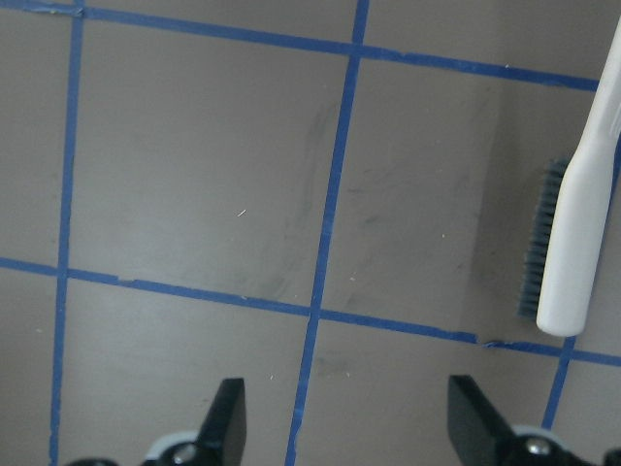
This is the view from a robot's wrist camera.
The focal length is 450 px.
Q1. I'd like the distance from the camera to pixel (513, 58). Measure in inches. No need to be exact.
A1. 15

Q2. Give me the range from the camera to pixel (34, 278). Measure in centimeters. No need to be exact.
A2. 44

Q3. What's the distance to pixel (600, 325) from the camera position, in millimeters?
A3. 411

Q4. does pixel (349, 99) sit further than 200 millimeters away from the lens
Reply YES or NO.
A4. YES.

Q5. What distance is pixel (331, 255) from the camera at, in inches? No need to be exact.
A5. 16

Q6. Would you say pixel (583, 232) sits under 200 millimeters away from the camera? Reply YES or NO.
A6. NO.

